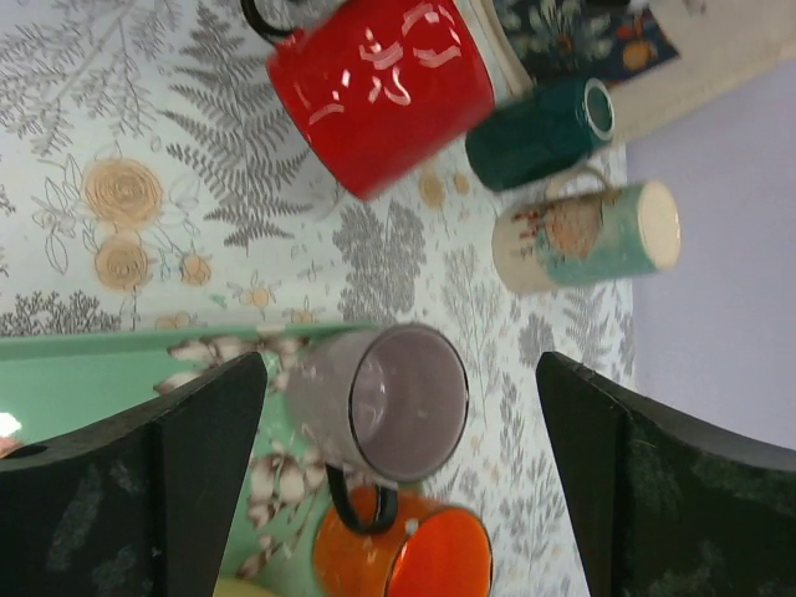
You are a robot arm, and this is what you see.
[request] If the black handle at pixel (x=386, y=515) tows the mug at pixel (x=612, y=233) behind it, which way is the pair heading in the image, right or left?
[reply] Left
[request] Suppose the black handle was accidentally set down in the mug's spot. To return it, should it go left or right in this view?
[reply] Left
[request] Suppose a haze effect is added that grows stronger toward the top of the picture; which of the black handle or the mug looks hazier?
[reply] The mug
